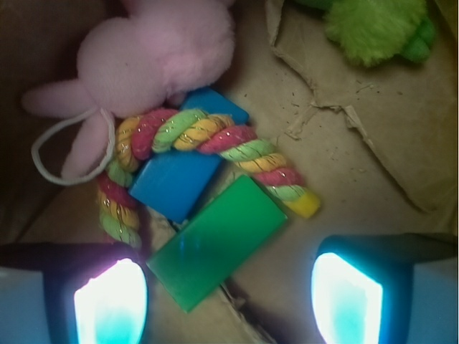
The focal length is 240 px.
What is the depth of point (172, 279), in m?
0.11
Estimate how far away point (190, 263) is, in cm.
11.3
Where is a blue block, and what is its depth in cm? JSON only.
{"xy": [176, 183], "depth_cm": 11.8}
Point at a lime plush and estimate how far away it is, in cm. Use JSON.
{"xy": [374, 25], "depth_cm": 9.7}
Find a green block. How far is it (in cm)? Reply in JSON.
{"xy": [219, 242], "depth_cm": 11.4}
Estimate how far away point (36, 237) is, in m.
0.14
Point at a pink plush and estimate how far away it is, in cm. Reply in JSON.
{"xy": [155, 54], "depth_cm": 9.4}
